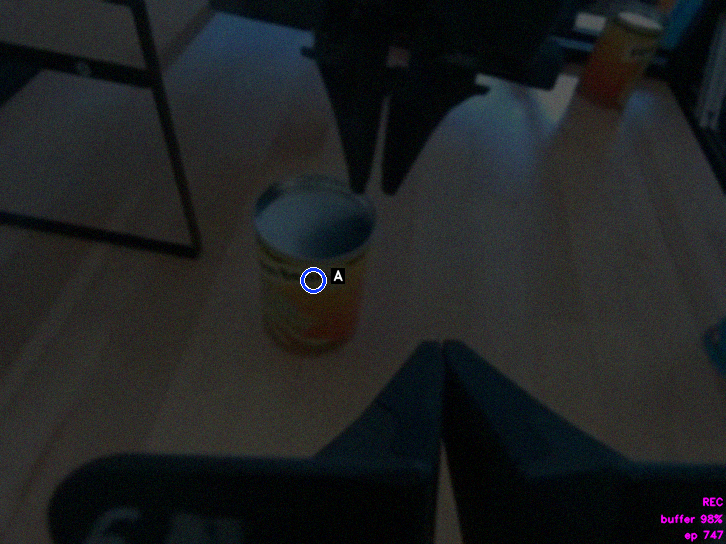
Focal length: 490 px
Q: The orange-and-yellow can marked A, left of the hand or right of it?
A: left
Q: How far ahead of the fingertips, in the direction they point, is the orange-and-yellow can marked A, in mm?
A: 155
